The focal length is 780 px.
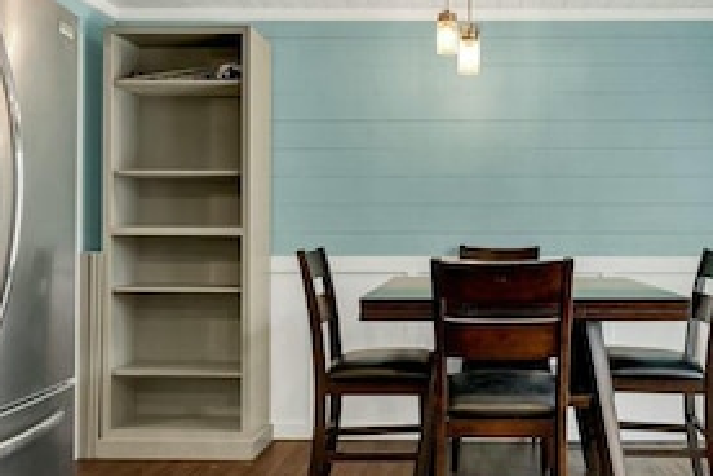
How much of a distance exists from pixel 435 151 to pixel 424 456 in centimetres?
189

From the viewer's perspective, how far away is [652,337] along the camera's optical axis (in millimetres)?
4168

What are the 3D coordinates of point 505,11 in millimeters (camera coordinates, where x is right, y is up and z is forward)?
(833, 1249, 4199)

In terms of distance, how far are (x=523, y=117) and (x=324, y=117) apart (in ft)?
3.61

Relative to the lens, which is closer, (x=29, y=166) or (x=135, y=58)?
(x=29, y=166)

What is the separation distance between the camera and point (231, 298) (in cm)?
434

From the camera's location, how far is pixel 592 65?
416cm

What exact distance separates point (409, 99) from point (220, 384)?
1.87m

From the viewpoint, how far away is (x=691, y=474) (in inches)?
136

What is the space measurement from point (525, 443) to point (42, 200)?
2777mm

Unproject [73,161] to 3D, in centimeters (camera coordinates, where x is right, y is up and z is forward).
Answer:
(-77, 21, 231)

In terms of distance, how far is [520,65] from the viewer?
4.21 metres

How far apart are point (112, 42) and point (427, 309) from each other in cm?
243

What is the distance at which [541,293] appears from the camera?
2.31 metres

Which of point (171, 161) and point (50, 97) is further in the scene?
point (171, 161)

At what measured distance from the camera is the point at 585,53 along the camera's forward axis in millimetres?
4160

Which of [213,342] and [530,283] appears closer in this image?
[530,283]

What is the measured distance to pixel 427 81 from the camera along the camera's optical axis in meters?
4.28

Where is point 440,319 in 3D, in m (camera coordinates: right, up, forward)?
(0.27, -0.25, 2.38)

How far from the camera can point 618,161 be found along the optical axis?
4.14 m

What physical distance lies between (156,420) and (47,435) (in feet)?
7.49
